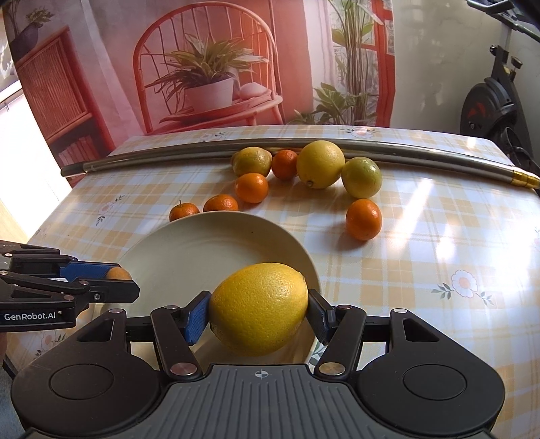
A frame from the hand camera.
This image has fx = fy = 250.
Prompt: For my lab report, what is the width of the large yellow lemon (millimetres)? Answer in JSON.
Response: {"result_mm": 48}

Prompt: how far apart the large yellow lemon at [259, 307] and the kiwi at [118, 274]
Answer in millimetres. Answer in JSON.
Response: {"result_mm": 136}

